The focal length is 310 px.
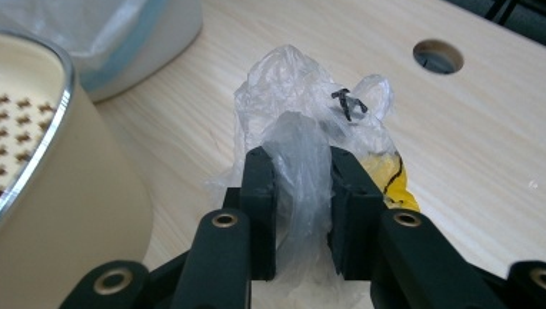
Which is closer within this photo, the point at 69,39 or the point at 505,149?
the point at 69,39

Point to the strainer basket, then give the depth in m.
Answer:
[37,172], 0.122 m

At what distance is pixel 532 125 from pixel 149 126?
1.109 ft

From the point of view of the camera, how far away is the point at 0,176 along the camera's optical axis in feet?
0.457

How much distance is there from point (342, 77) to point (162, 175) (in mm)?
188

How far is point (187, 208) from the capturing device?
239 mm

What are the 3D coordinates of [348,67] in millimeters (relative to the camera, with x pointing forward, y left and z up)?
(306, -74, 85)

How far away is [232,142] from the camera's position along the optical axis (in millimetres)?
266

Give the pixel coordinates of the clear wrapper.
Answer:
(303, 122)

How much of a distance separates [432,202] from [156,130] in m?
0.235

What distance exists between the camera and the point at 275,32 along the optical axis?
1.084 ft

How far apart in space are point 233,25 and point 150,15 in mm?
117

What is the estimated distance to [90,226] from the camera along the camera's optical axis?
6.42 inches

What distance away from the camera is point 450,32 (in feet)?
1.081

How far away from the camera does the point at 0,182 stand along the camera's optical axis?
137mm

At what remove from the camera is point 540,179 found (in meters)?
0.249

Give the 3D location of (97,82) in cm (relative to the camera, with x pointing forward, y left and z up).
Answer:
(26.0, 14.8, 6.1)

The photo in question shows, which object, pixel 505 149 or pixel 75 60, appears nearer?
pixel 75 60

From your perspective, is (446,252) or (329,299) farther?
(329,299)
